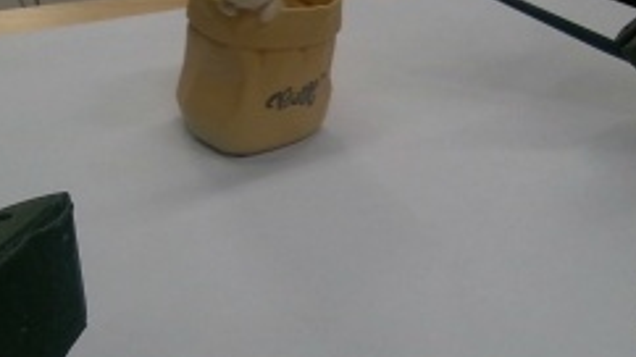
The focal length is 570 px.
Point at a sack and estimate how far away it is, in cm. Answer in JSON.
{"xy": [261, 61], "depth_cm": 27.0}
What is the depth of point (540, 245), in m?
0.273
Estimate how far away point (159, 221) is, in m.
0.255
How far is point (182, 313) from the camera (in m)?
0.216
